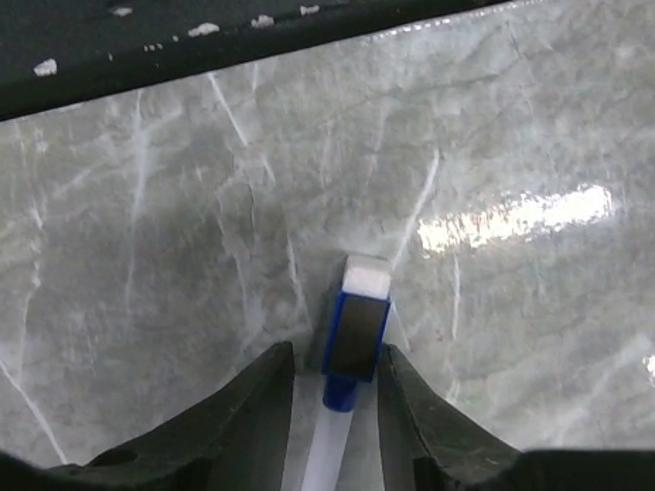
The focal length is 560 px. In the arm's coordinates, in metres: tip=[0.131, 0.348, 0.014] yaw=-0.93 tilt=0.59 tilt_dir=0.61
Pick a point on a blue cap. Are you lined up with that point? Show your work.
Blue cap: pixel (340, 392)
Going straight down, the gripper lands at: (331, 356)
Offset right in the image ≈ 0.003 m
Offset up in the image ≈ -0.010 m
Image right, in the arm's axes = (cos(yaw), sin(yaw)) = (cos(-0.93), sin(-0.93)) = (0.598, -0.802)
Image up, in the arm's axes = (-sin(yaw), cos(yaw)) = (0.802, 0.598)
Move = offset right × image right + offset up × image up = 0.003 × (0.598, -0.802) + (-0.010) × (0.802, 0.598) = (-0.006, -0.008) m
New position = tip + move = (0.131, 0.348) + (-0.006, -0.008) = (0.125, 0.340) m
Distance to move = √((-0.006)² + (-0.008)²) = 0.010 m
Lined up (within 0.02 m)? 0.010 < 0.02, so yes
